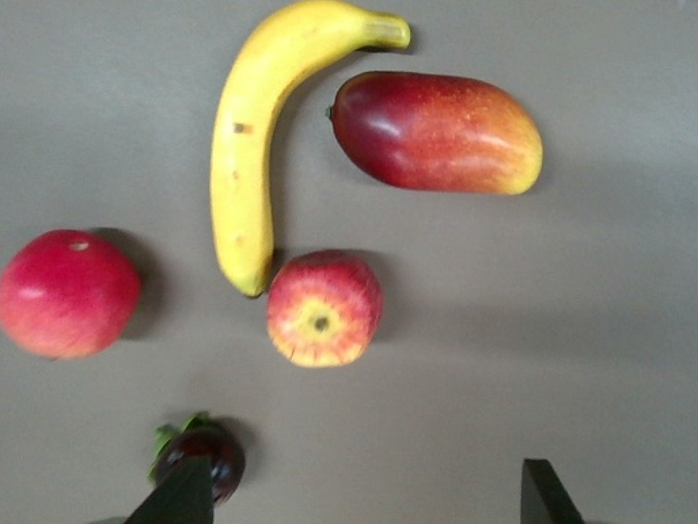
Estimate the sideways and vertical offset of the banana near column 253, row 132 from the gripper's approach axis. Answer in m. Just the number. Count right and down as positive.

-0.073, -0.139

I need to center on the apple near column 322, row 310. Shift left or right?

left

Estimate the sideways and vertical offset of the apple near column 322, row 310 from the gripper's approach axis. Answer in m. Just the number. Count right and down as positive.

-0.033, -0.038

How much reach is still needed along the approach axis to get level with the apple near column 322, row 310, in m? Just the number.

0.136

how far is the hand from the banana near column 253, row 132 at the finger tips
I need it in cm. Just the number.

21.5

